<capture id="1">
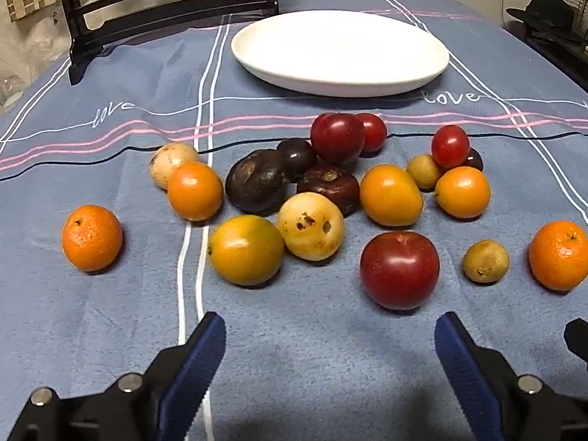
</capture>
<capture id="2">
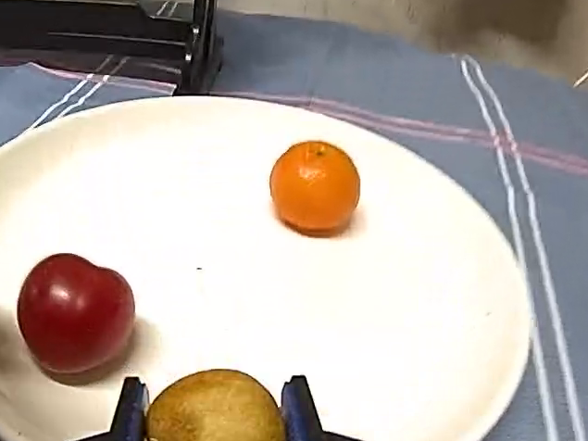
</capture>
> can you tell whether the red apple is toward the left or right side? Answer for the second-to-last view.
right
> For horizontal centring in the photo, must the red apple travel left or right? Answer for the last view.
right
